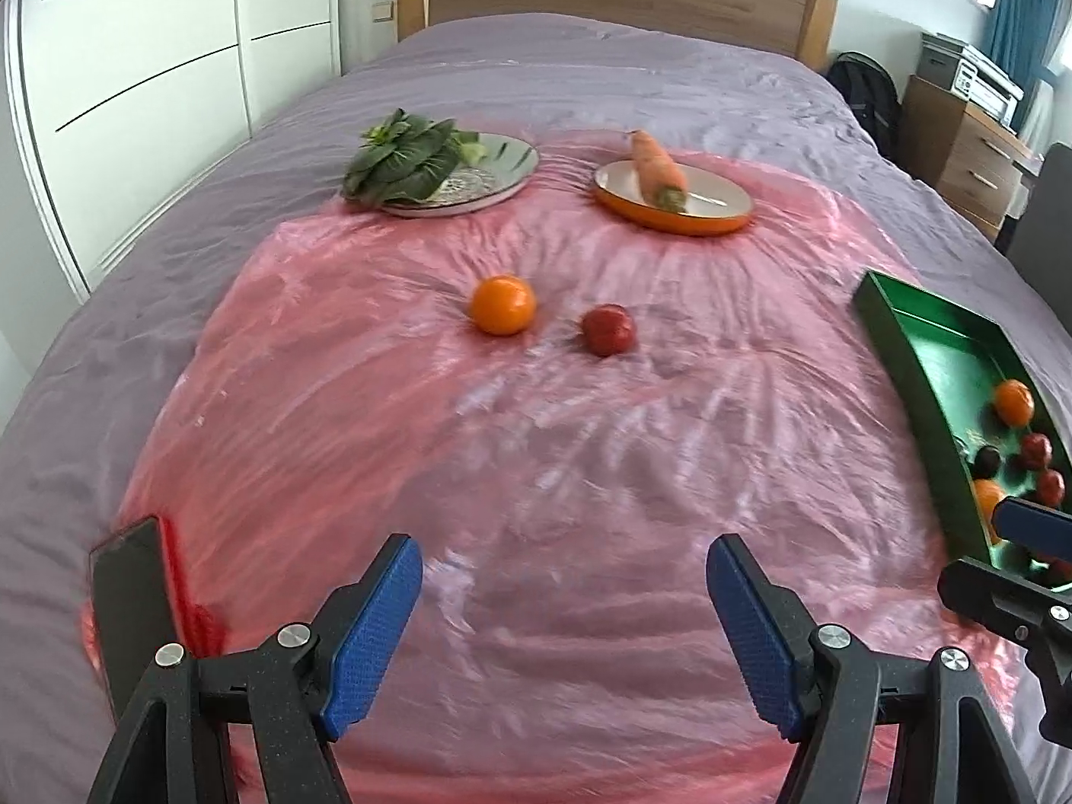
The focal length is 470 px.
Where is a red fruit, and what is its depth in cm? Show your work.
Pixel: (609, 330)
Edges: (580, 336), (635, 324)
Span in the image = √((635 - 580)² + (336 - 324)²) = 56 px
True span ≈ 3.5 cm
Distance = focal length × true span / span in the image = 470 × 3.5 / 56 = 29.4 cm
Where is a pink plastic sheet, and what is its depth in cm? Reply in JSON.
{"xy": [528, 483], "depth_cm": 21.8}
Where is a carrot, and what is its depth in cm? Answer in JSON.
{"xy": [672, 197], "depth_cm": 38.2}
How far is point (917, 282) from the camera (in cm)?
39.5
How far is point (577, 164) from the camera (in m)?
0.472
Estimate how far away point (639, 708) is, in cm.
15.7
